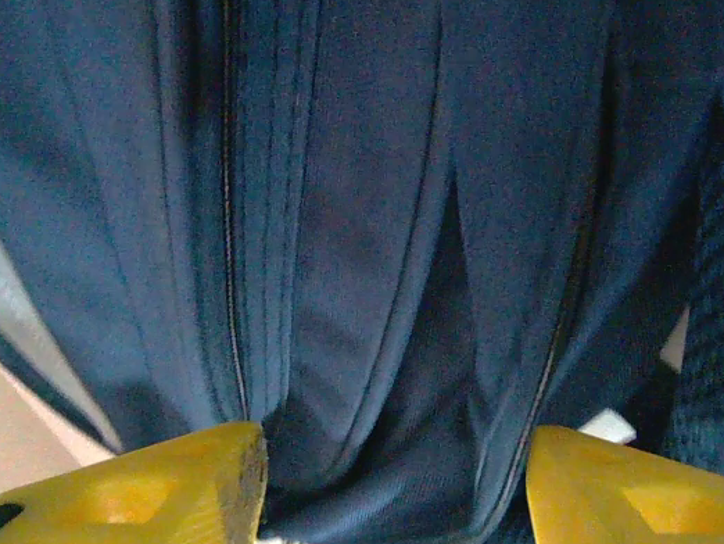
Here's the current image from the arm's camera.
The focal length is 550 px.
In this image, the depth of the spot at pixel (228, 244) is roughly 12.4 cm.
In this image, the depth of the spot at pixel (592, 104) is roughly 9.4 cm.
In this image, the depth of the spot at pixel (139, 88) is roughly 10.6 cm.
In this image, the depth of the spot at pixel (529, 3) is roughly 8.6 cm.
